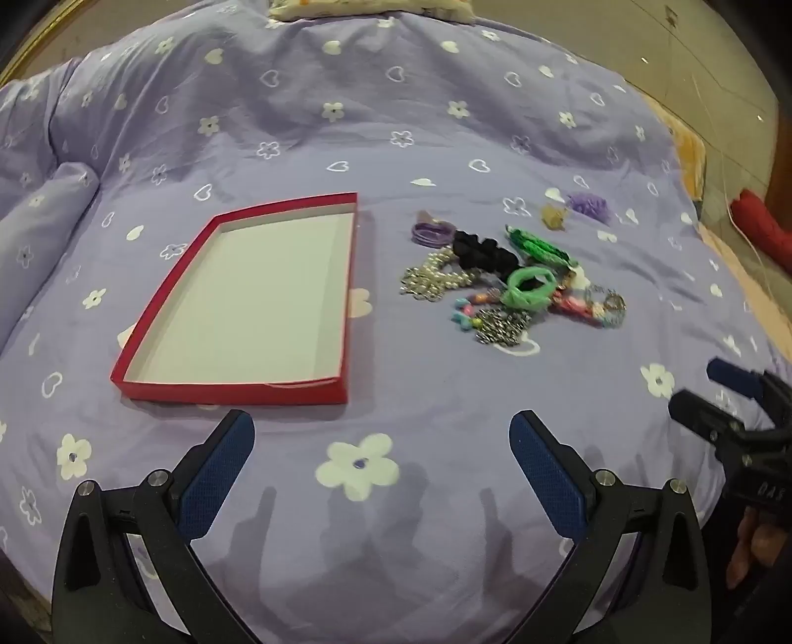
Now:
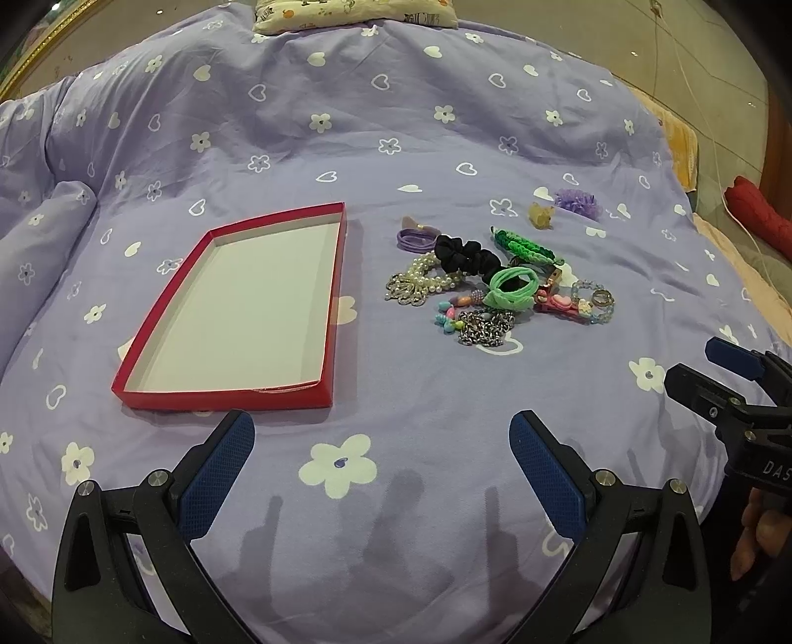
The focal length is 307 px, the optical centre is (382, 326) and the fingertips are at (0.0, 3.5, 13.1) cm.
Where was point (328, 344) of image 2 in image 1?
[346, 337]
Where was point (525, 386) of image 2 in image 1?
[541, 387]
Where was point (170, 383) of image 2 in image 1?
[173, 373]
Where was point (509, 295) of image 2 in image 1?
[526, 295]
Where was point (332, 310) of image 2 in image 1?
[349, 303]
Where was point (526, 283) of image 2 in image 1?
[543, 283]
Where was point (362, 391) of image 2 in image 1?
[379, 388]
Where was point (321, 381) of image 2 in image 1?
[340, 377]
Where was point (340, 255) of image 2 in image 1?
[354, 247]
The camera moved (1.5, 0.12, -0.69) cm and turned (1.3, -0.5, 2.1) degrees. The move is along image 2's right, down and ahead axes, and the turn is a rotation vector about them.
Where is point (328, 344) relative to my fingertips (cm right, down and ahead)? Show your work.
In image 1: (346, 337)
Lens distortion: small
Corrected for the turn = (346, 337) rotated by (-1.3, 0.5, -2.1) degrees = (349, 345)
Shift in x = 349 − 328 = 21 px
Pixels from centre = 349 − 382 = -33 px
Depth = (focal length × move right − pixels from centre × move ahead) ÷ shift = (307 × 1.5 − (-33) × (-0.69)) ÷ 21 = (460.5 − 22.77) ÷ 21 = 437.73 ÷ 21 = 20.8 cm
Right of the camera = (x − centre x) × depth ÷ focal length = (328 − 382) × 20.8 ÷ 307 = -3.7 cm
Down from the camera = (y − centre y) × depth ÷ focal length = (344 − 326) × 20.8 ÷ 307 = 1.2 cm
From the fingertips = (right, down, depth) − fingertips = (-3.7, 1.2, 20.8) − (0.0, 3.5, 13.1) = (-3.7, -2.3, 7.7) cm
Between the fingers? no
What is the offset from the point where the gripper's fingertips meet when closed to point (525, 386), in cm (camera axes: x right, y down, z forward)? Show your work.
In image 1: (541, 387)
Lens distortion: too large to triangulate
Depth ≈ 19.2 cm
Right of the camera ≈ 9.9 cm
Down from the camera ≈ 4.1 cm
From the fingertips = (right, down, depth) − fingertips = (9.9, 4.1, 19.2) − (0.0, 3.5, 13.1) = (9.9, 0.6, 6.1) cm
Between the fingers? no
